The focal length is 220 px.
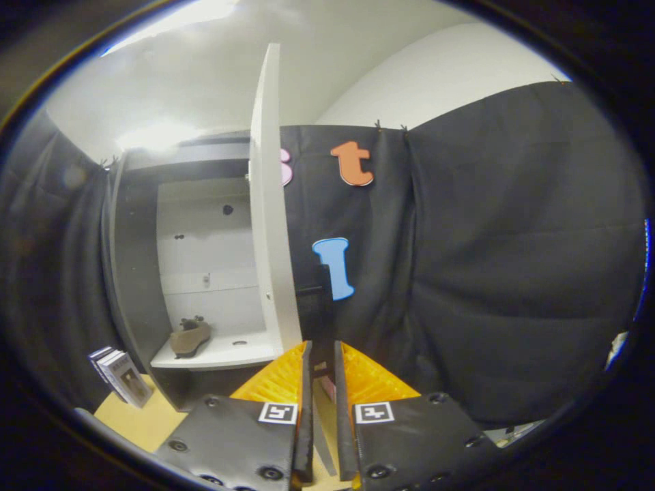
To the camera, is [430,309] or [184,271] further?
[430,309]

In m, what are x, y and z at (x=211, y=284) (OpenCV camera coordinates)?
(-0.375, 0.139, 0.642)

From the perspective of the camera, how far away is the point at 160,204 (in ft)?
2.008

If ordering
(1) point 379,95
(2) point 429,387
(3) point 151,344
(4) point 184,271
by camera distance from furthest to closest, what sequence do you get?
(1) point 379,95 > (2) point 429,387 > (4) point 184,271 > (3) point 151,344

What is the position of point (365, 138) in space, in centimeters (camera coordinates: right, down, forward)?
(18.4, -60.3, 97.4)

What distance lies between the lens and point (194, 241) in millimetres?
650

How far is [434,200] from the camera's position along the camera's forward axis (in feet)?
2.724

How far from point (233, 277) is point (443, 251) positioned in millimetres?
774

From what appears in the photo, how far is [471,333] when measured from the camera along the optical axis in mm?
640

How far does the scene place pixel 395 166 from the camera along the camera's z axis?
953 mm

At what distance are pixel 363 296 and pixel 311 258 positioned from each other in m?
0.300

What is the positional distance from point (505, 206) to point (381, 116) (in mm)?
1029

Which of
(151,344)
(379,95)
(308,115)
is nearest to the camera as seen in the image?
(151,344)

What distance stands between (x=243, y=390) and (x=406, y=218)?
0.994 metres

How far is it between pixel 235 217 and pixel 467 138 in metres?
0.929

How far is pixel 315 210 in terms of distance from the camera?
3.051 ft

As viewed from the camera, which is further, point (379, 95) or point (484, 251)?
point (379, 95)

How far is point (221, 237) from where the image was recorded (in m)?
0.691

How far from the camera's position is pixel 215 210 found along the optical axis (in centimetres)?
70.2

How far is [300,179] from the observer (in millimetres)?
917

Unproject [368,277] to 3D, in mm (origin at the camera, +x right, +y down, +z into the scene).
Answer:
(181, 158, 959)

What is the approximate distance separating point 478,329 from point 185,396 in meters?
1.003
